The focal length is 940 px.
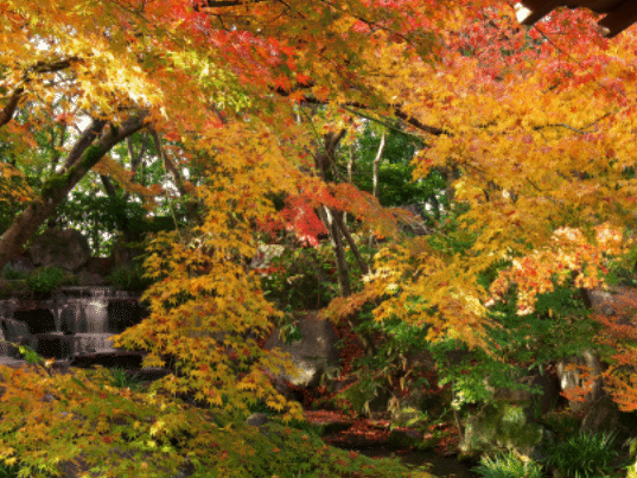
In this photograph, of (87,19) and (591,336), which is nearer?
(87,19)

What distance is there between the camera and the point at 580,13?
18.9 feet

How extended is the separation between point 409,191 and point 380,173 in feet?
2.35

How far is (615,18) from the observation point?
9.24 feet

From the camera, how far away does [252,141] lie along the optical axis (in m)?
7.03

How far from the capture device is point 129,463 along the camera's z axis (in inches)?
198

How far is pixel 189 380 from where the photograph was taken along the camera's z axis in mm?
6080

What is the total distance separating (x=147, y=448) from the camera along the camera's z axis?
16.9 ft

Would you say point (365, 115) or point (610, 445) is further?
point (610, 445)

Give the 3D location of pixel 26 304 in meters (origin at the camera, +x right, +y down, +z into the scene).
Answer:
(-4.35, 1.02, 14.84)

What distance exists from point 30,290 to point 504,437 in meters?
8.11

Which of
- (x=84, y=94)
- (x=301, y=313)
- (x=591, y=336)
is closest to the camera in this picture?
(x=84, y=94)

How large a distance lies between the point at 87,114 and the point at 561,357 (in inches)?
236

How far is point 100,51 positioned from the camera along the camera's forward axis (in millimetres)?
4142

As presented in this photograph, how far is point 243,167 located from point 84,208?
33.9ft

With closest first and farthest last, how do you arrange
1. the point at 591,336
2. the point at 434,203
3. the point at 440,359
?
1. the point at 591,336
2. the point at 440,359
3. the point at 434,203

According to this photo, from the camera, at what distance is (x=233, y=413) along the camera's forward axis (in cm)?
605

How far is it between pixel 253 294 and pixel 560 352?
4543 mm

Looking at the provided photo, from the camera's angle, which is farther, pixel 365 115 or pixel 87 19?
pixel 365 115

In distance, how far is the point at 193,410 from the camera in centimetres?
531

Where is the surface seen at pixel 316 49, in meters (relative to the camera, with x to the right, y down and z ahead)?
(0.00, -0.94, 4.88)

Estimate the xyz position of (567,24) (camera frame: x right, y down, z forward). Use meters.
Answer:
(1.52, -1.31, 5.74)

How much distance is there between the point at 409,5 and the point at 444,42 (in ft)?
3.03
